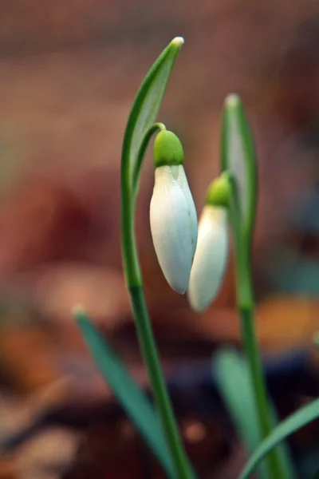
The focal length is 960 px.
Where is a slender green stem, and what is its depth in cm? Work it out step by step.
Location: (145, 320)
Opposite edges: (124, 162), (176, 478)
Apparent span = √((176 - 124)² + (478 - 162)²) = 320 px
True span ≈ 4.6 cm
Distance from the camera = focal length × true span / apparent span = 960 × 4.6 / 320 = 13.8 cm
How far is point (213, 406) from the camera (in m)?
0.211
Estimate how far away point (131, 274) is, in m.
0.137
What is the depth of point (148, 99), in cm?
13.6
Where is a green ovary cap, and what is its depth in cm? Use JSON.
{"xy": [167, 149], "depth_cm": 13.2}
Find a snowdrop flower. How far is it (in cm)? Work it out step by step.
Location: (172, 213)
Opposite edges: (166, 130), (180, 293)
Apparent span = √((180 - 166)² + (293 - 130)²) = 164 px
True span ≈ 2.2 cm
Distance from the camera = focal length × true span / apparent span = 960 × 2.2 / 164 = 12.9 cm
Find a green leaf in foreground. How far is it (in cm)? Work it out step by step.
Location: (125, 389)
Opposite edges: (76, 310), (173, 477)
Apparent span = √((173 - 76)² + (477 - 310)²) = 193 px
True span ≈ 3.3 cm
Distance from the camera = focal length × true span / apparent span = 960 × 3.3 / 193 = 16.4 cm
